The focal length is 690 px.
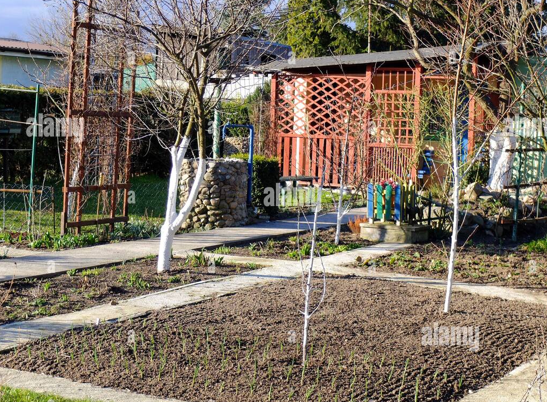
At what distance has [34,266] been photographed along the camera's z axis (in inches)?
349

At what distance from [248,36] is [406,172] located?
7.32 meters

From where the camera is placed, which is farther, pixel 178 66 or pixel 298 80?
pixel 298 80

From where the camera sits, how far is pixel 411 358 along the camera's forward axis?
5625 mm

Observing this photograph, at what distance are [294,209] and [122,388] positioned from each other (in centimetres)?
1041

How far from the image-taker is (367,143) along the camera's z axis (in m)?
15.9

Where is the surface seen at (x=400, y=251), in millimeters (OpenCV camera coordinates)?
(1986, 784, 10774)

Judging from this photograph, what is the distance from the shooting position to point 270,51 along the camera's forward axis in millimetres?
10391

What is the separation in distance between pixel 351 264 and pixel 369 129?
23.9ft

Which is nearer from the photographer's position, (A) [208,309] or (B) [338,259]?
(A) [208,309]

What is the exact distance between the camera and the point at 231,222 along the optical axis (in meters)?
12.9

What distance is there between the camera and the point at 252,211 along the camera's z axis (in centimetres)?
1390

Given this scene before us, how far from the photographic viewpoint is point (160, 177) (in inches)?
856

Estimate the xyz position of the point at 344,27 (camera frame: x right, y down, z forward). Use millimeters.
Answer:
(2750, -6757, 27187)

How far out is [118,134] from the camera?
11772 mm

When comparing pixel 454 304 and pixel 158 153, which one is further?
pixel 158 153

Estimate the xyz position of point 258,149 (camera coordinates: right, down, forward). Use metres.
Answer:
(-0.46, -1.59, 21.41)

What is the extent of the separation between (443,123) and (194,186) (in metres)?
8.06

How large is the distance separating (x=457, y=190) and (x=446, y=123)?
513cm

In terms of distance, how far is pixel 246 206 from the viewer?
44.7ft

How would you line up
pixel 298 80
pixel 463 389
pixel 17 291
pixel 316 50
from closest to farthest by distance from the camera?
pixel 463 389, pixel 17 291, pixel 298 80, pixel 316 50

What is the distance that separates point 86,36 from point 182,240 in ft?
11.5

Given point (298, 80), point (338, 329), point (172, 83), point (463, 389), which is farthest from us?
point (298, 80)
